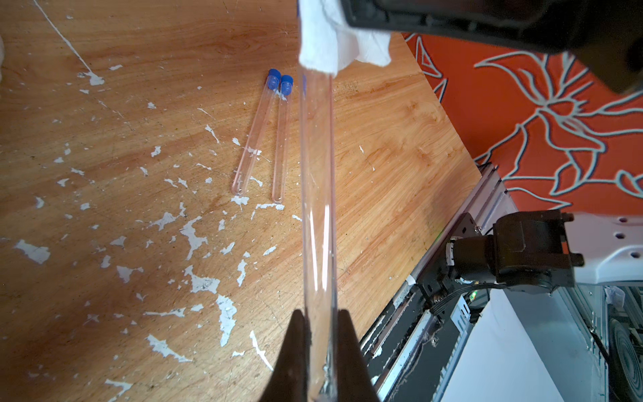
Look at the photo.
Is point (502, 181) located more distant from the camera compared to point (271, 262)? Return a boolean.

true

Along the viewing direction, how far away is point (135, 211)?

19.0cm

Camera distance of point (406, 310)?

30.8cm

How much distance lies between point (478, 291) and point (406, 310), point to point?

17.2cm

